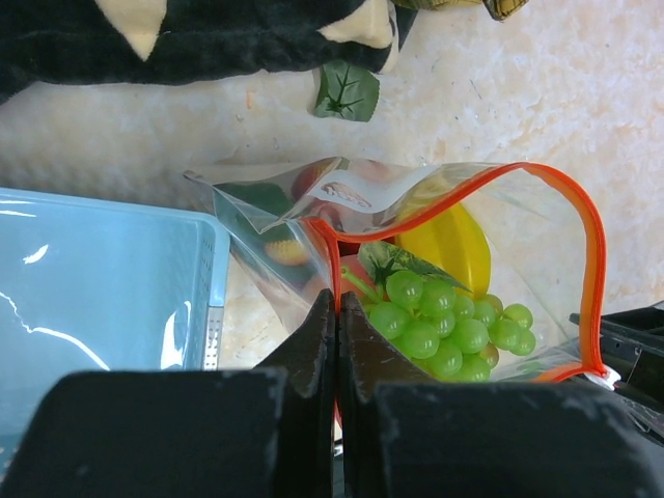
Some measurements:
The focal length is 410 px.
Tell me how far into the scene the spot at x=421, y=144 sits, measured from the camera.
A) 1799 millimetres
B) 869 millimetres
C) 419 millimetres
C
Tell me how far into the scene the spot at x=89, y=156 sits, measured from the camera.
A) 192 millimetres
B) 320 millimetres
B
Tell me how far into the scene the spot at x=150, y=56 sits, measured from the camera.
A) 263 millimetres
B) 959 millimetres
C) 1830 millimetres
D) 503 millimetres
A
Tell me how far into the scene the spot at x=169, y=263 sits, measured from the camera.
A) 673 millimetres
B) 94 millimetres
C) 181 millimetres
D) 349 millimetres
D
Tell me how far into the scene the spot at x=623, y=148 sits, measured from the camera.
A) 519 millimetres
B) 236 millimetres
A
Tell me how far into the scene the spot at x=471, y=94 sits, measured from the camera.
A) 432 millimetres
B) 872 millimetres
A
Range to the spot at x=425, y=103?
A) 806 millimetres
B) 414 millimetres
B
